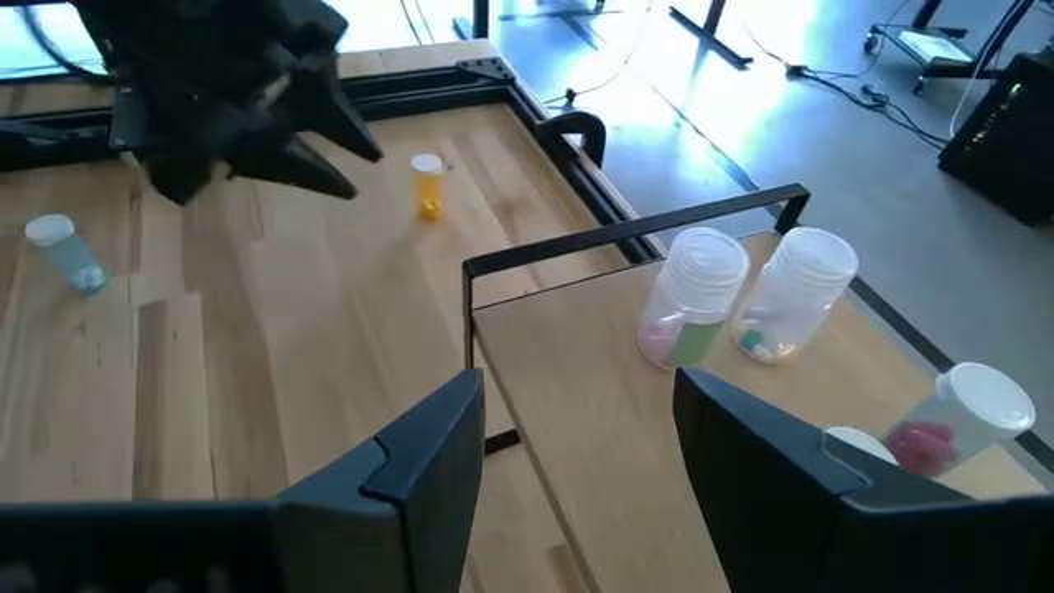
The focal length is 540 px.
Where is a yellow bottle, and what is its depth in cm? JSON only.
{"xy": [425, 163], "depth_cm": 48.5}
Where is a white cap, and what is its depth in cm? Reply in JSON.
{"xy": [50, 228], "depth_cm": 38.6}
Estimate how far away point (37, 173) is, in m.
0.510
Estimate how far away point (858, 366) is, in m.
0.262
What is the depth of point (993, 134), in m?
2.126
